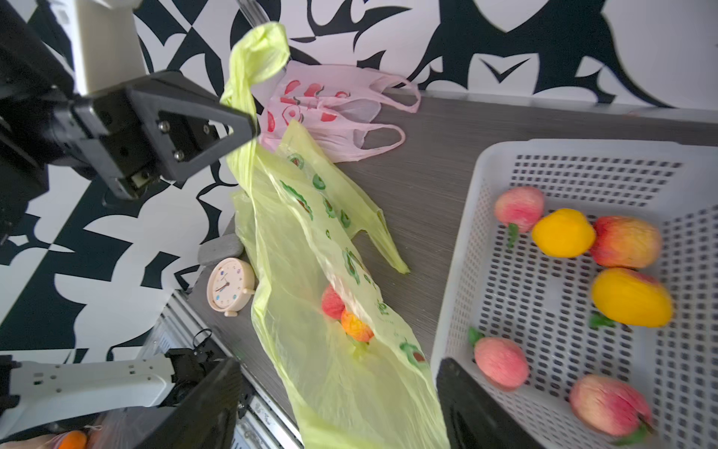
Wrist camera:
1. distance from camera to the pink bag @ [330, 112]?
The depth is 656 millimeters.
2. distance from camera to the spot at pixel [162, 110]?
The depth is 174 millimeters.
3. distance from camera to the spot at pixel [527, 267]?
The depth is 398 millimeters.
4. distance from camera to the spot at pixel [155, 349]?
The depth is 691 millimeters.
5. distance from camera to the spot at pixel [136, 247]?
The depth is 634 millimeters.
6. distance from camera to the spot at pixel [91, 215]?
The depth is 549 millimeters.
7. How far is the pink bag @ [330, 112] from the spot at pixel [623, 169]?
I'd say 560 millimeters.
